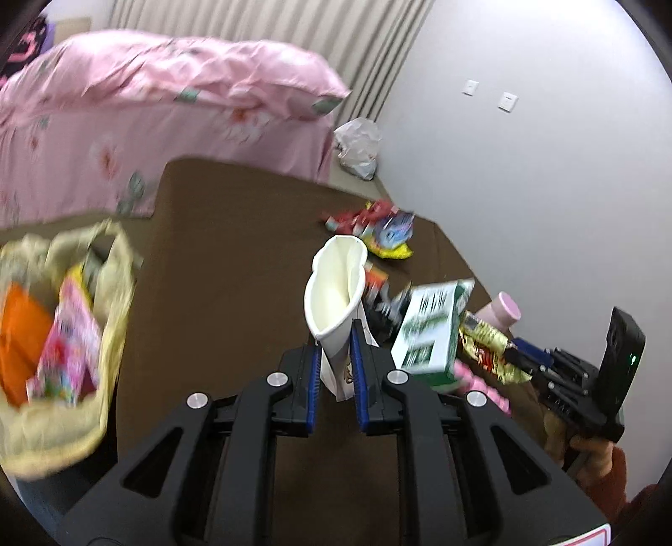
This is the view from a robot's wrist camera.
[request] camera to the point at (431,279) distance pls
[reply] 14.8 inches
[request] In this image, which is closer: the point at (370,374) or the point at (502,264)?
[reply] the point at (370,374)
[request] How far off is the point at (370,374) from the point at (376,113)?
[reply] 93.6 inches
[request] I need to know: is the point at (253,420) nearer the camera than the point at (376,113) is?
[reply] yes
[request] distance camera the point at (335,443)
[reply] 6.0 inches
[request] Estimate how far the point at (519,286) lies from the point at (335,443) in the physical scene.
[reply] 35.0 inches
